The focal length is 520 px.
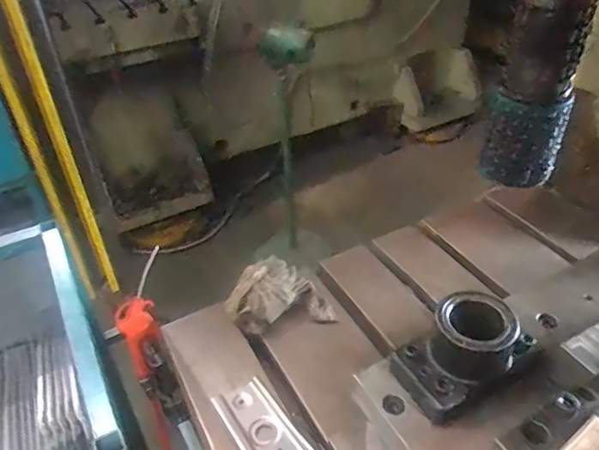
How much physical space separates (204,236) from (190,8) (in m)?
1.211

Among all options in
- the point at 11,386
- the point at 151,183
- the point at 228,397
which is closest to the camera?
the point at 228,397

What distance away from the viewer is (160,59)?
2494 millimetres

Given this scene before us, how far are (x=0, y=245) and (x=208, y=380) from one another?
2.067 ft

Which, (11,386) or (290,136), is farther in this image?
(290,136)

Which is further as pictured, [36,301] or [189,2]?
[189,2]

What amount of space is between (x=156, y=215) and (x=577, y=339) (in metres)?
2.435

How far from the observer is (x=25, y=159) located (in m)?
2.092

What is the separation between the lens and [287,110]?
106.48 inches

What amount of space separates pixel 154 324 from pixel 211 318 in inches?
4.08

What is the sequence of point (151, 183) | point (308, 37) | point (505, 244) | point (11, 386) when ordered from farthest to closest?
1. point (151, 183)
2. point (308, 37)
3. point (11, 386)
4. point (505, 244)

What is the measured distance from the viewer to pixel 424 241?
99.0 cm

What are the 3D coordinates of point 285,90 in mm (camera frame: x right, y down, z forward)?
(-70, -668, 2578)

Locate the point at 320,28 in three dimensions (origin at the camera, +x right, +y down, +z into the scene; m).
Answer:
(0.094, -0.878, 2.320)

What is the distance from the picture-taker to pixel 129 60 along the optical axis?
8.014 ft

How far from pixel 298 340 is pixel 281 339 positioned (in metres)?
0.028

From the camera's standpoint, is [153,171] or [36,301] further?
[153,171]

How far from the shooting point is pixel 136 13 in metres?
2.189

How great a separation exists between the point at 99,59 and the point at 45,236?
162.9 cm

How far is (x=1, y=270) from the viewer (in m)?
1.165

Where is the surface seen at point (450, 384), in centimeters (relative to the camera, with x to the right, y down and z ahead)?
(13.4, 14.1, 45.9)

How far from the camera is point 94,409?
3.252 ft

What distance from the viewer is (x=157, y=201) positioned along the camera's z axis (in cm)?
273.8
